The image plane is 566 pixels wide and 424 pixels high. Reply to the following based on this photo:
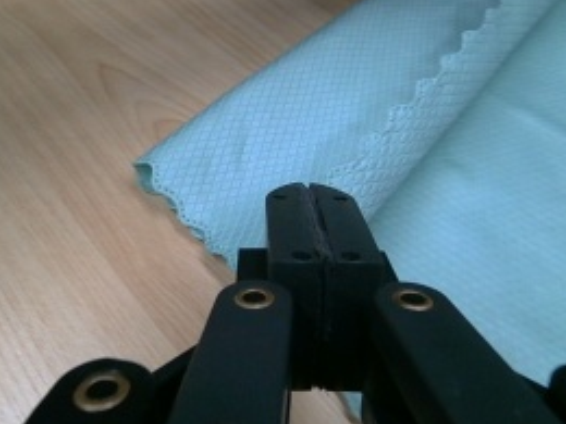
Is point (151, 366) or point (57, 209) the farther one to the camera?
point (57, 209)

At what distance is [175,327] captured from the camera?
132mm

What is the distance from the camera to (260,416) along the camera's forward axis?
50 mm

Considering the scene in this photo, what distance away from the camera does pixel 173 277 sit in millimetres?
141

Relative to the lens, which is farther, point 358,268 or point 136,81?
point 136,81

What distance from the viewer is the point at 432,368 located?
0.058 metres

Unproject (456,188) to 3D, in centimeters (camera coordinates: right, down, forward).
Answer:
(5.8, -0.8, 16.0)

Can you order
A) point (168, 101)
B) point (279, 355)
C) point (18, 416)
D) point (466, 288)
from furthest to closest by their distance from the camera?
point (168, 101)
point (466, 288)
point (18, 416)
point (279, 355)

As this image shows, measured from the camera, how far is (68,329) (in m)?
0.131

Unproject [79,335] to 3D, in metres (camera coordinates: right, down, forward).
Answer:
(-0.057, 0.035, 0.130)

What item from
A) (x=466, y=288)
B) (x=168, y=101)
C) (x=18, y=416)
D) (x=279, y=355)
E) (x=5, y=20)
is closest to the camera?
(x=279, y=355)

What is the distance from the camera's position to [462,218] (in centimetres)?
15.3

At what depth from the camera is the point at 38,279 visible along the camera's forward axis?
0.460ft

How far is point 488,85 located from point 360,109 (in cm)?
6.2

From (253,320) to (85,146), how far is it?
13.3cm

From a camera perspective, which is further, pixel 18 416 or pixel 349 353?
pixel 18 416

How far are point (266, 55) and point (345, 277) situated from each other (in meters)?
0.149

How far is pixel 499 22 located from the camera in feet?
0.609

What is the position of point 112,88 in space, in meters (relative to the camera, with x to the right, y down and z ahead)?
(-0.070, -0.051, 0.191)

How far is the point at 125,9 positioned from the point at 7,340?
16.5cm

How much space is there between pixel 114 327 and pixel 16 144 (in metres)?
0.088

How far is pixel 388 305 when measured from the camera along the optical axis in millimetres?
71

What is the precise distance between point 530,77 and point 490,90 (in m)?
0.019
